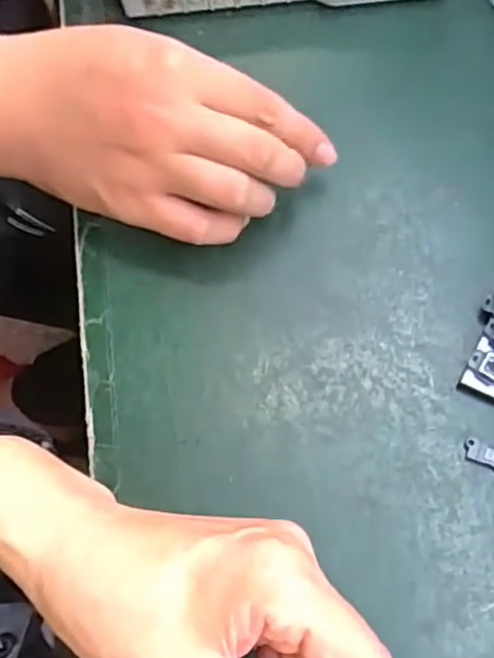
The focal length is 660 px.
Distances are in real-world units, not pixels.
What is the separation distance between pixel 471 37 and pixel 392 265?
7.01 inches

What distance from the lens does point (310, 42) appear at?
434 mm

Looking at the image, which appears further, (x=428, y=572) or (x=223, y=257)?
(x=223, y=257)

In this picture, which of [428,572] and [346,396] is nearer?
[428,572]

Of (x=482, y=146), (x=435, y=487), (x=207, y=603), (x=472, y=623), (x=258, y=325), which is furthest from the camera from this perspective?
(x=482, y=146)

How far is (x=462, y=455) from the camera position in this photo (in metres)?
0.31

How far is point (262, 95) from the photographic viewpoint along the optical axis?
335 millimetres

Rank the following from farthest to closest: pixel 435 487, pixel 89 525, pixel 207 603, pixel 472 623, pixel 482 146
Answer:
pixel 482 146, pixel 435 487, pixel 472 623, pixel 89 525, pixel 207 603

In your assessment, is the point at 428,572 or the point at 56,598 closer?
the point at 56,598

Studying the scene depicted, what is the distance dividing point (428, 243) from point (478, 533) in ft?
0.52

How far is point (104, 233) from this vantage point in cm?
38.0

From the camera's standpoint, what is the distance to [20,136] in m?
0.34

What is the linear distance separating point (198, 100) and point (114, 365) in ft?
0.44

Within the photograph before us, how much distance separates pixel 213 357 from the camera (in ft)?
1.13

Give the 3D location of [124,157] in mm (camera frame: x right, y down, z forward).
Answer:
(-56, -79, 329)

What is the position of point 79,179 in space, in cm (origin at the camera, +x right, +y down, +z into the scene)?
(-8.0, -7.1, 34.3)

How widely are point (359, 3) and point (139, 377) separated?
275 millimetres

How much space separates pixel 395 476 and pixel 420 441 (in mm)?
22

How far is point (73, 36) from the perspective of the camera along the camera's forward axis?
34.0 cm

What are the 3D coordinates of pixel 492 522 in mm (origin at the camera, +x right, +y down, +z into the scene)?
(117, 92, 295)

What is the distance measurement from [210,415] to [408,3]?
0.29 metres

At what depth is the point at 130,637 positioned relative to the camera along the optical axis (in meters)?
0.20

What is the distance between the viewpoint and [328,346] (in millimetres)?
340
